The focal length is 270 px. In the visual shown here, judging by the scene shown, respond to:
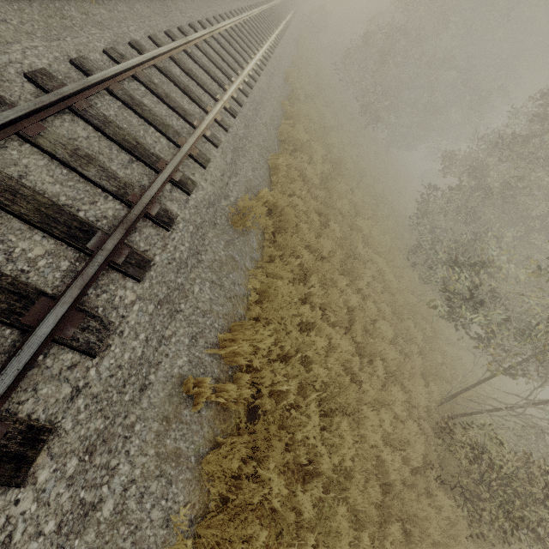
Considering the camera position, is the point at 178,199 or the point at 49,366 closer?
the point at 49,366

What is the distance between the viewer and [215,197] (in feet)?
17.4

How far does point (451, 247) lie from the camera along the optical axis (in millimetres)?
12930

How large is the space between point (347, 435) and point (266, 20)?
912 inches

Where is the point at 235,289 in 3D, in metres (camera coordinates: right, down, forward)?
(-0.66, 0.25, 4.63)

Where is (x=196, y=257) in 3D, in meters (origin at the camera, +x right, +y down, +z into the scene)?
(-1.24, -0.26, 4.32)

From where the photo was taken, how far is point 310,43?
31688 millimetres

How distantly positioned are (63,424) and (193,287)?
211 cm

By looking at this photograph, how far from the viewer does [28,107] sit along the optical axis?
3.20 meters

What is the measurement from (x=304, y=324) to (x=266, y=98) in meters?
9.13

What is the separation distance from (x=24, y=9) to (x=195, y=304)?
5.51 meters

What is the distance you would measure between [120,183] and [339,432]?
5.23 m

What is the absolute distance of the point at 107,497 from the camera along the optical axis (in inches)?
93.3

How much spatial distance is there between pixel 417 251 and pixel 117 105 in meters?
14.7

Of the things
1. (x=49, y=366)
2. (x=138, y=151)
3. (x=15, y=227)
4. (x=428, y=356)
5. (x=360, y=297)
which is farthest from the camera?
(x=428, y=356)

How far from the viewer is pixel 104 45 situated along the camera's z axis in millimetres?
5121

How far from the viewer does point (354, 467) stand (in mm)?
4871

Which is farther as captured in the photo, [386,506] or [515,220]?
[515,220]

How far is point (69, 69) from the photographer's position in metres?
4.24

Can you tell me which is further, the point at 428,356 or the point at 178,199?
the point at 428,356

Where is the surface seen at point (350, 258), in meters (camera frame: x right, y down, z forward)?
(2.50, -0.52, 9.05)

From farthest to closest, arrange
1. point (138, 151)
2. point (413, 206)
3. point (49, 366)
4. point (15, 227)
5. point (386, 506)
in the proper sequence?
point (413, 206), point (386, 506), point (138, 151), point (15, 227), point (49, 366)

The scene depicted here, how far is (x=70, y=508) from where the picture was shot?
7.02 feet
